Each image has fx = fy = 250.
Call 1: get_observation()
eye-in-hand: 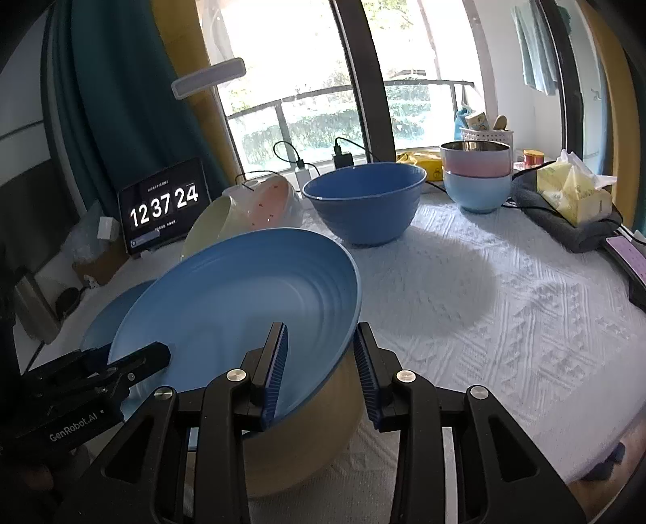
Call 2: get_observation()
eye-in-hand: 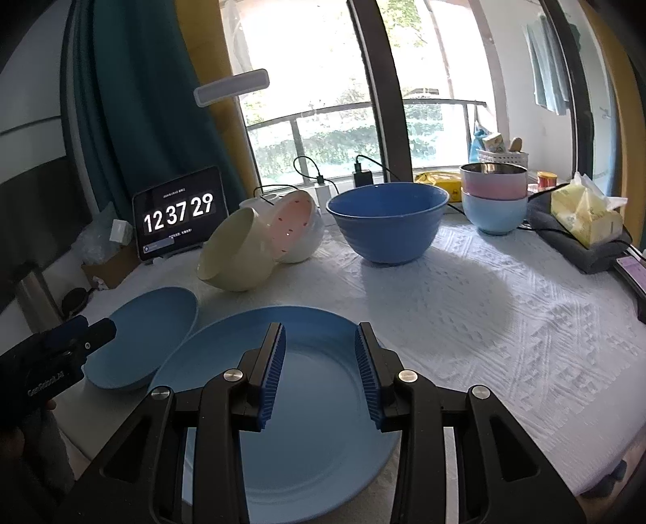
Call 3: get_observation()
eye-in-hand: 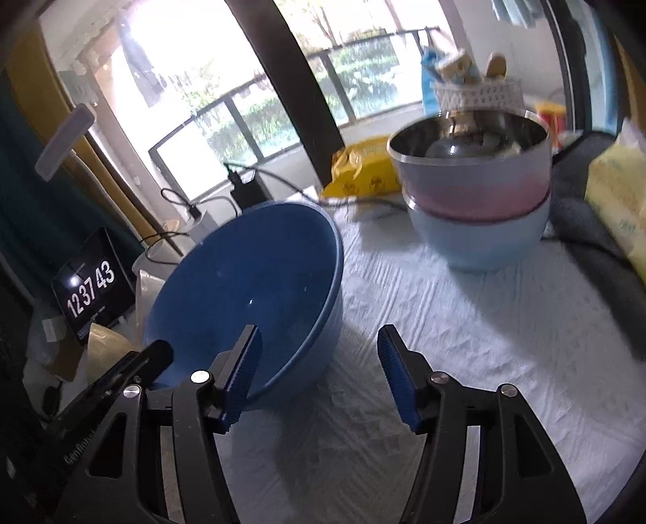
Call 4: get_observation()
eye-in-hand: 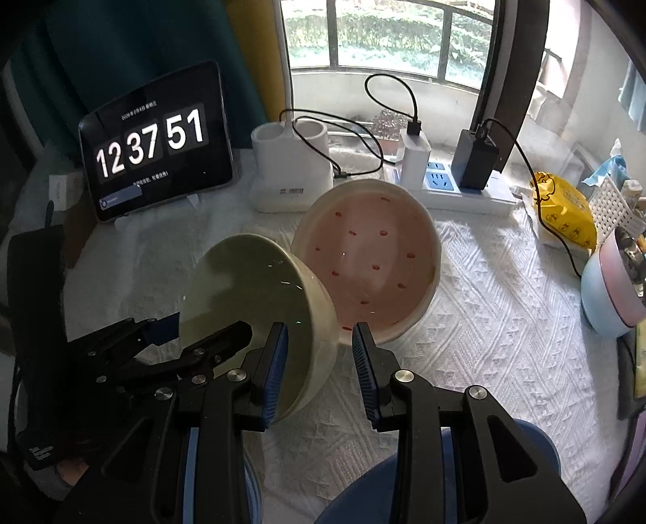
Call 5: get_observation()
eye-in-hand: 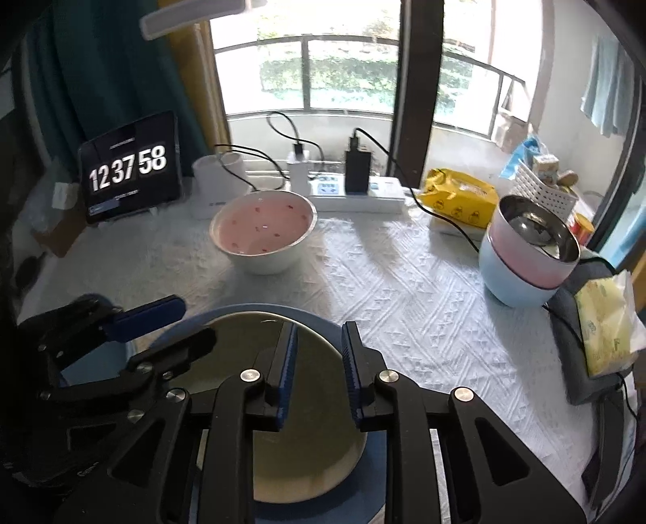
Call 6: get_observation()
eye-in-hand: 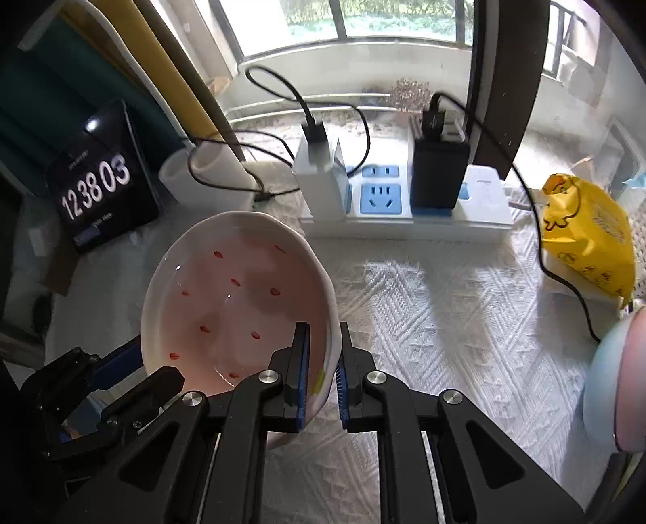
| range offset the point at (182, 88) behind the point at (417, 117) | 4.5 cm |
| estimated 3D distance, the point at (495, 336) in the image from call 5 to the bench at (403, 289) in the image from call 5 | 12.1 cm |
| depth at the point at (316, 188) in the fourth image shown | 28.2 cm |
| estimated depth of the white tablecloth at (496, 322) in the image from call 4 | 19.3 cm |
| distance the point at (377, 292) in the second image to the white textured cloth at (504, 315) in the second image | 14.4 cm |
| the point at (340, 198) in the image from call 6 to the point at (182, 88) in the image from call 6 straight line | 21.1 cm |
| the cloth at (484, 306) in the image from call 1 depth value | 18.9 cm |
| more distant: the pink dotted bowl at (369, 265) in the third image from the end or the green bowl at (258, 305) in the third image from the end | the pink dotted bowl |
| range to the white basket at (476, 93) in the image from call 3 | 17.5 cm |
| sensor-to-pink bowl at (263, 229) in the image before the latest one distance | 32.1 cm |
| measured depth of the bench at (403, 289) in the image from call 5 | 26.5 cm |
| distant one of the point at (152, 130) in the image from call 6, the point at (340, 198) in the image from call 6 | the point at (152, 130) in the image from call 6 |
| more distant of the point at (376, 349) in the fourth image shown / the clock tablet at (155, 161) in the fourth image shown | the clock tablet at (155, 161) in the fourth image shown |
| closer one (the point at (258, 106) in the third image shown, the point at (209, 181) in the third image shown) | the point at (258, 106) in the third image shown |
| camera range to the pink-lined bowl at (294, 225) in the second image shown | 41.6 cm |
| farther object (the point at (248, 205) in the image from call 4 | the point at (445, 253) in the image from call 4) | the point at (248, 205) in the image from call 4 |
